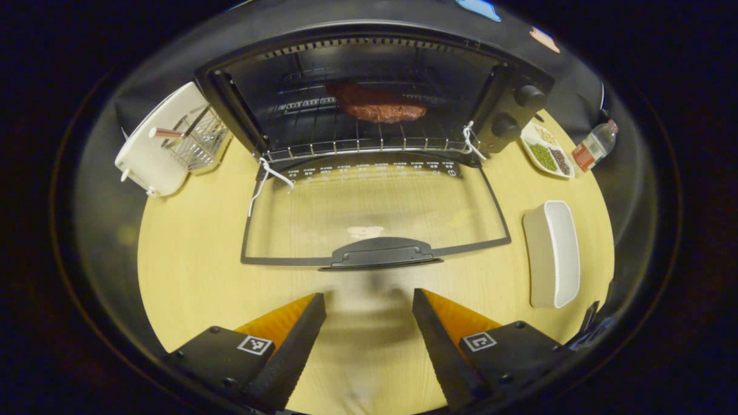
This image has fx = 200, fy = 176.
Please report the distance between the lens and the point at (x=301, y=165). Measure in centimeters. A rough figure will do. I'd estimate 23 cm.
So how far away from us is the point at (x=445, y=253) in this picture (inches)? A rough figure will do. The point at (x=445, y=253) sits about 6 in away.
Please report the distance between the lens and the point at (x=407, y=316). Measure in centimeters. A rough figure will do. It's roughly 16 cm from the lens.
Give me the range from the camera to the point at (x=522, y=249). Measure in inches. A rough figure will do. About 7 in.
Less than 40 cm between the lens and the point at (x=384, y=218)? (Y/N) Y.
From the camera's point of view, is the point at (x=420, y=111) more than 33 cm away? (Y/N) N.
